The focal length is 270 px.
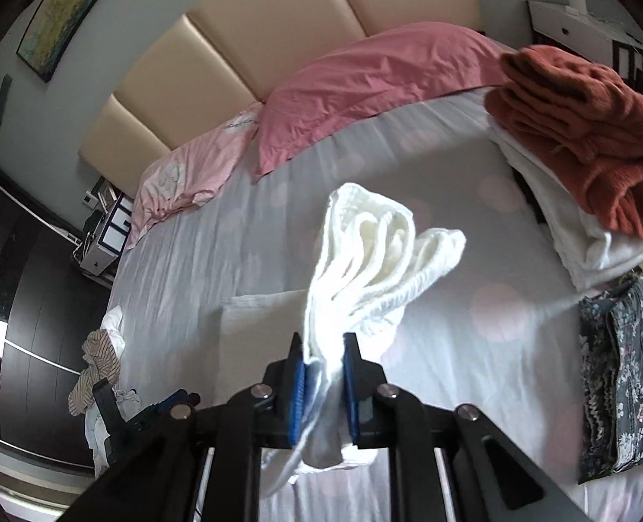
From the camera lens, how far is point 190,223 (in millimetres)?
719

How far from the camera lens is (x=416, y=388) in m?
0.262

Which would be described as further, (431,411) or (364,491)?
(364,491)

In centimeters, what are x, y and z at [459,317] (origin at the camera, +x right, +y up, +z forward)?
(16.1, -6.4, 27.5)

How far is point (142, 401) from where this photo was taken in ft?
1.616

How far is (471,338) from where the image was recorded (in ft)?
0.845

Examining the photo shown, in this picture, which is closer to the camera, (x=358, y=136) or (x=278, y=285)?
(x=278, y=285)

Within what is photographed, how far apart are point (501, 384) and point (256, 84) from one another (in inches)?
41.88

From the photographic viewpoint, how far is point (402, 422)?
6.0 cm

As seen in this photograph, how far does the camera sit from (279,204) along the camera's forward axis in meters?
0.540

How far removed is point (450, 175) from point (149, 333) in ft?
2.539

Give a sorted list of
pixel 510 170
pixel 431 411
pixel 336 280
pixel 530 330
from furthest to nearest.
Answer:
pixel 510 170, pixel 530 330, pixel 336 280, pixel 431 411

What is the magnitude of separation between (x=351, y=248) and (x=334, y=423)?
77mm

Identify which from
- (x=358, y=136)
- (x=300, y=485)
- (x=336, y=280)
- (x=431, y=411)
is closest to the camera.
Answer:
(x=431, y=411)

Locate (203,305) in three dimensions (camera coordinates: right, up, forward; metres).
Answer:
(-0.249, -0.091, 0.516)

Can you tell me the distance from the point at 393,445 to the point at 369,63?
26.28 inches

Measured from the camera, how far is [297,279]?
42.1cm

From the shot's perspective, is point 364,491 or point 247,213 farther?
point 247,213

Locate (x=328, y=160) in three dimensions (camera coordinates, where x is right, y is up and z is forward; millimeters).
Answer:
(14, 209, 530)

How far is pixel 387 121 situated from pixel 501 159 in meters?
0.261

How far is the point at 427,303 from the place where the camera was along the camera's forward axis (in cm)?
30.3

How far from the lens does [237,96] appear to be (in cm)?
83.0

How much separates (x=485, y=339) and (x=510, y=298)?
0.191ft
